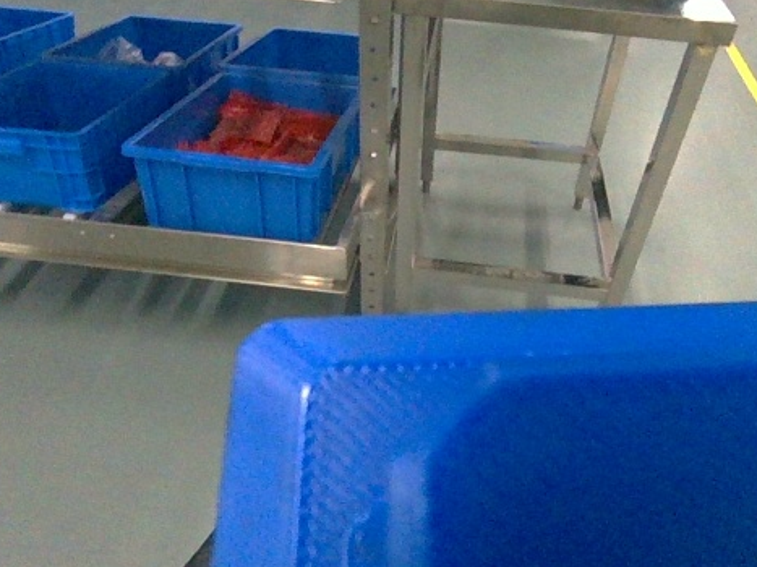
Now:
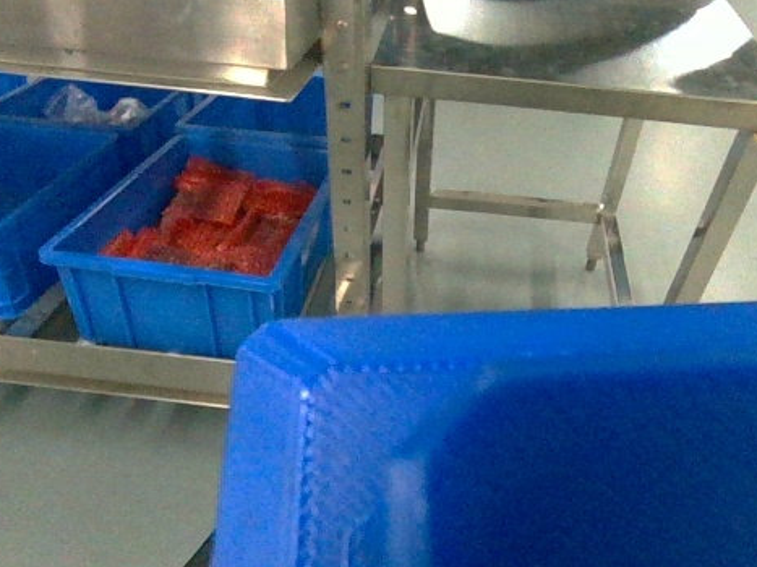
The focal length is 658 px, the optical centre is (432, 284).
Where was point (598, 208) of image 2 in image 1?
[584, 149]
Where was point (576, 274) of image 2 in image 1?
[565, 212]
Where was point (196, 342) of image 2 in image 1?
[247, 224]
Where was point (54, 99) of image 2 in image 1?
[104, 50]
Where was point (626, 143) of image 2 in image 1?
[607, 88]
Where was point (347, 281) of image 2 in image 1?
[372, 179]
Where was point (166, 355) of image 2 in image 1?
[221, 236]
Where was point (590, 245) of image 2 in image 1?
[578, 185]
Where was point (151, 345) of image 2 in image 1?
[209, 228]
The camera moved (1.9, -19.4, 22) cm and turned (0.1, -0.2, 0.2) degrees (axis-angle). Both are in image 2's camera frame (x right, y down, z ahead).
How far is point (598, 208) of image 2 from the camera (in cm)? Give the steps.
Same point in image 1: (584, 149)
Lens distortion: small
Corrected for the turn = (584, 149) rotated by (-0.1, 0.2, -0.2) degrees = (586, 150)
Disparity in y = 150 - 208 = -58 px
Pixels from centre = 150 - 284 = -134 px
Depth = (focal length · move down - pixels from centre · move ahead) / disparity = (658 · (-19.4) - (-134) · 22) / (-58) = (-12765.2 - (-2948)) / (-58) = -9817.2 / (-58) = 169.3 cm
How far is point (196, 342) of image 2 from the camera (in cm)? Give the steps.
Same point in image 1: (247, 224)
Lens distortion: small
Corrected for the turn = (247, 224) rotated by (-0.1, 0.2, -0.2) degrees = (249, 226)
Disparity in y = 226 - 342 = -116 px
Pixels from centre = 226 - 284 = -58 px
Depth = (focal length · move down - pixels from centre · move ahead) / disparity = (658 · (-19.4) - (-58) · 22) / (-116) = (-12765.2 - (-1276)) / (-116) = -11489.2 / (-116) = 99.0 cm
